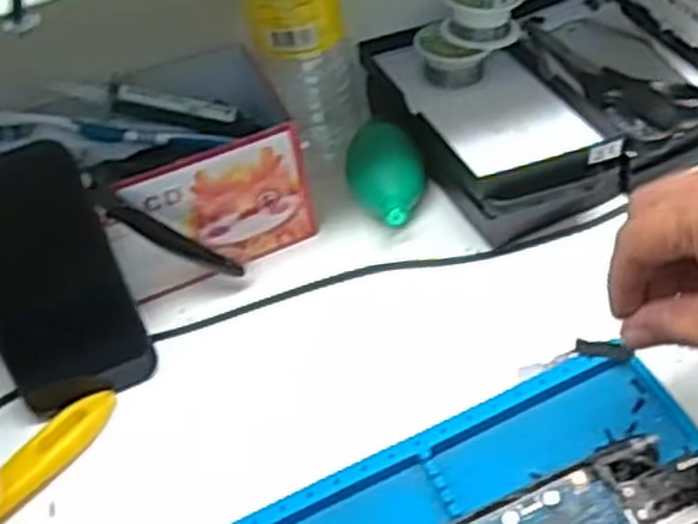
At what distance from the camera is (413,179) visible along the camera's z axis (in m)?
0.56

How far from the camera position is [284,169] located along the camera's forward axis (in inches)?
21.12

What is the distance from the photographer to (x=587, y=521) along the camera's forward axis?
1.279ft

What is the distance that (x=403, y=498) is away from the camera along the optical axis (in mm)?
453

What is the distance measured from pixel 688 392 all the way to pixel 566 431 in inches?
2.80

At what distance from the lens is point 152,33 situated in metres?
0.55

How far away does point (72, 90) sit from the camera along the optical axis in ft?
1.77

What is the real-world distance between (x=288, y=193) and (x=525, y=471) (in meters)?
0.22

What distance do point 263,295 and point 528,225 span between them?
168 mm

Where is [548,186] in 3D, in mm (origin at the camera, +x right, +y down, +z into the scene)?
(119, -45, 527)

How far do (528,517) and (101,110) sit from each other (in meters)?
0.34

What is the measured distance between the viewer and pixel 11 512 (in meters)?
0.48

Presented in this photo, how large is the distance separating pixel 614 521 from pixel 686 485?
38 millimetres

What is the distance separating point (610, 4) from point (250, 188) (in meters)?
0.32

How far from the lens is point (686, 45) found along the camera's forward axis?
613mm

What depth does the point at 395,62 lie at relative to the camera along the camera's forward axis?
60.5cm

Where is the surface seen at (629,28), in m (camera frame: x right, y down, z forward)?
(0.209, -0.174, 0.650)

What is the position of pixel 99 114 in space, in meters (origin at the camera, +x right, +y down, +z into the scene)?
(-0.149, -0.089, 0.544)
